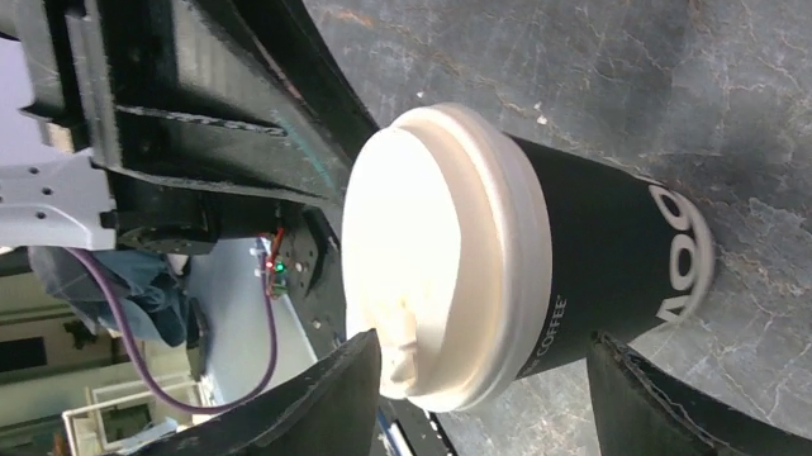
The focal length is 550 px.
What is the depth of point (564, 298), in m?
0.150
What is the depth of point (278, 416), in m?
0.087
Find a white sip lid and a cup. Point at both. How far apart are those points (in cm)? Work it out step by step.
White sip lid: pixel (445, 212), depth ~ 13.7 cm
Cup: pixel (520, 247), depth ~ 13.5 cm
Gap across the image ~ 2.1 cm
Depth gap = 13.7 - 13.5 = 0.2 cm
Total distance = sqrt(gap across the image**2 + depth gap**2) = sqrt(2.1**2 + 0.2**2) = 2.1 cm
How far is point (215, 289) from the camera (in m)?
0.769
